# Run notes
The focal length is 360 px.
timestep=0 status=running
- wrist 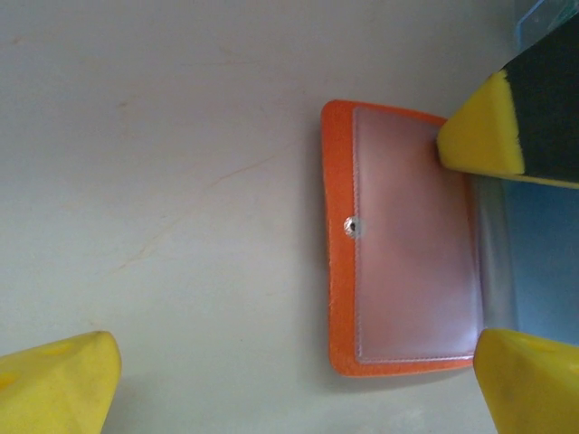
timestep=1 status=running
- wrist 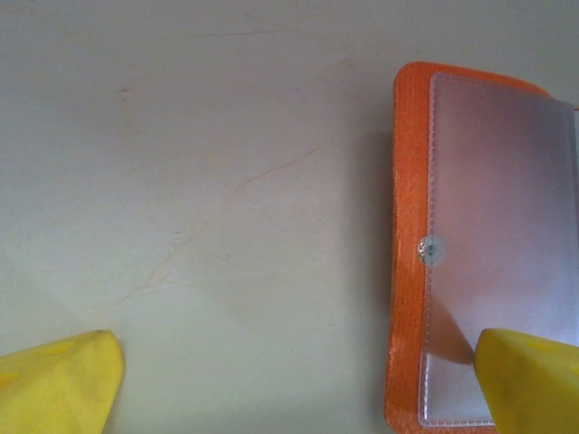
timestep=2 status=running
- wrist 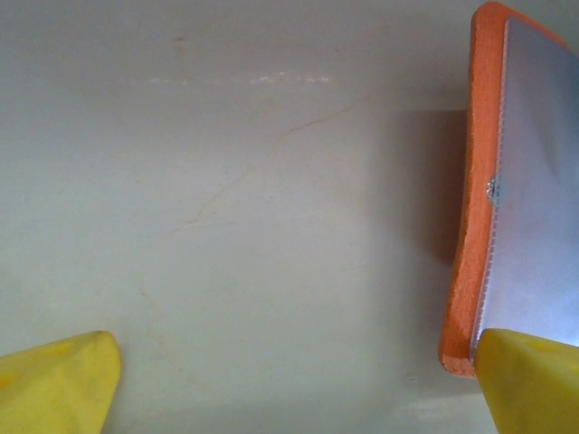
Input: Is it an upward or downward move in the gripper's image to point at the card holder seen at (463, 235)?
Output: up
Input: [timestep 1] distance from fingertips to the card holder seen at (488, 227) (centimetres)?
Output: 6.2
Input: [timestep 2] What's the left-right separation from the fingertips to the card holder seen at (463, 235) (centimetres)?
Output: 4.4 right
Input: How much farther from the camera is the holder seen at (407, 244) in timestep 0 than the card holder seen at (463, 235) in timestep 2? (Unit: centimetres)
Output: 4.3
